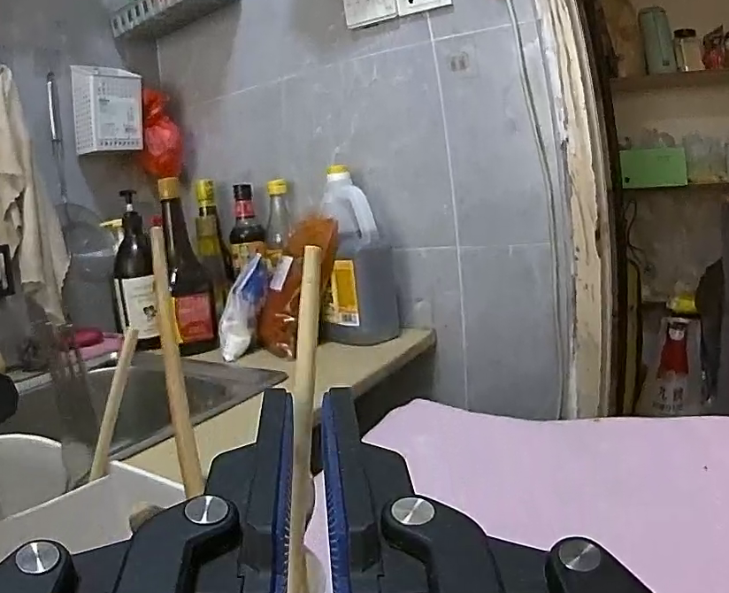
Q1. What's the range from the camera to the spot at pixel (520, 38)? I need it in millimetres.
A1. It's 652 millimetres away.

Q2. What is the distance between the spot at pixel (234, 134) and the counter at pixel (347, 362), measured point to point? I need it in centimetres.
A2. approx 48 centimetres

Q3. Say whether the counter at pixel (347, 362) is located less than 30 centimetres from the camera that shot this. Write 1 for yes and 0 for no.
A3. 0

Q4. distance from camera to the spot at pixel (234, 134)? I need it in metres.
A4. 0.92 metres, roughly.

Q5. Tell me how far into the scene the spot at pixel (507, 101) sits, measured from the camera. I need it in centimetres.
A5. It's 68 centimetres away.

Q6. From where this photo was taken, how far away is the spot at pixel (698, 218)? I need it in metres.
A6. Around 1.67 metres.

